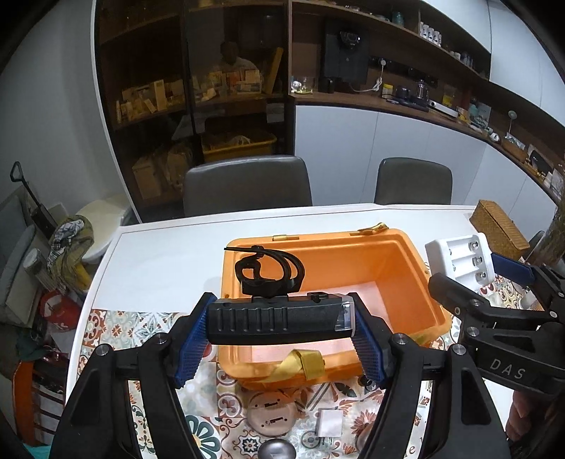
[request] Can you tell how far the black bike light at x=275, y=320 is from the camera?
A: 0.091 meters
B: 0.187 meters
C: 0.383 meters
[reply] A
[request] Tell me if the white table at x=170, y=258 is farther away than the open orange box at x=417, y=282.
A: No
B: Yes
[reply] B
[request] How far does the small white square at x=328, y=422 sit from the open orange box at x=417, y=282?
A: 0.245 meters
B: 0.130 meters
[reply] A
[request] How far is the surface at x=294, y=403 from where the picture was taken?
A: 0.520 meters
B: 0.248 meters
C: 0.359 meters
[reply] B
